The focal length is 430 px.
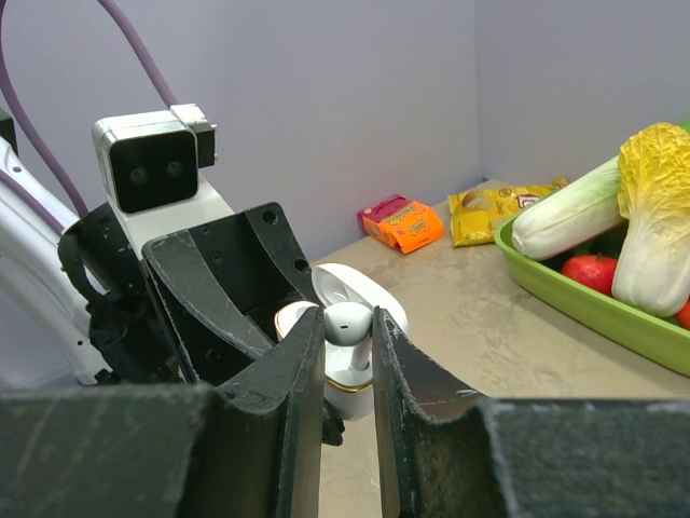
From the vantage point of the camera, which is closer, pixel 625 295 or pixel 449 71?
pixel 625 295

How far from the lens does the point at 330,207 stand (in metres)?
0.860

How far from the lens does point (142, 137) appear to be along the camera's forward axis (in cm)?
19.0

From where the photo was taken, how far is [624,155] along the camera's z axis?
488mm

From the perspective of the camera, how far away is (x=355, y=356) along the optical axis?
15.4 centimetres

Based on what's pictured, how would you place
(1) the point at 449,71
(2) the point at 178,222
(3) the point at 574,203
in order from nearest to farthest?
(2) the point at 178,222
(3) the point at 574,203
(1) the point at 449,71

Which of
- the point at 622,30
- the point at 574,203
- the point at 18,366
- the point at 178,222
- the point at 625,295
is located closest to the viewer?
the point at 178,222

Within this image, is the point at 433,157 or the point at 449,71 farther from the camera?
the point at 433,157

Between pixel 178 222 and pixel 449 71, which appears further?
pixel 449 71

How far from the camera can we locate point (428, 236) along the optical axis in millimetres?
796

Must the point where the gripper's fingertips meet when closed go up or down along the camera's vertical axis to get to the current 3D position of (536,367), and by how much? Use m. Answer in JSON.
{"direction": "down", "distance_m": 0.107}

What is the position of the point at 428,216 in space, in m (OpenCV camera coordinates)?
(0.143, -0.093, 0.808)

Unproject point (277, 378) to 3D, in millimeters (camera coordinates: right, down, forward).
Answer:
(-15, 22, 84)

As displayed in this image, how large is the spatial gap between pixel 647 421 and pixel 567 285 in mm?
544

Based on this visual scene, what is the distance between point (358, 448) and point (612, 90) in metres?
0.652

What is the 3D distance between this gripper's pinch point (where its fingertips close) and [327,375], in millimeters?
23

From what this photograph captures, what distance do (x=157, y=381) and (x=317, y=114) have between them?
0.586m

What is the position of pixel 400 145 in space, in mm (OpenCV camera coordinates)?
(97, -249, 877)

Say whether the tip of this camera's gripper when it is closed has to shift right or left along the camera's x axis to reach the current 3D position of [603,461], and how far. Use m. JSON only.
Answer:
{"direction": "right", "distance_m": 0.020}

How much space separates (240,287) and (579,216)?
0.472m

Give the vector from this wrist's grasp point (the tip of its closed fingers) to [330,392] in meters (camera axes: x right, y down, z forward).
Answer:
(-0.007, 0.028, 0.004)

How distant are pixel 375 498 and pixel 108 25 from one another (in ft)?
2.276

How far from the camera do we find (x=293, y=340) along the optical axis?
109 mm

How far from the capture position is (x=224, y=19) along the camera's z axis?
64.5 cm

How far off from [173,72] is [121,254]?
49.5cm

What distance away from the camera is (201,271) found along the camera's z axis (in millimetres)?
194

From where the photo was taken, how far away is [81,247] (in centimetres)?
26.2
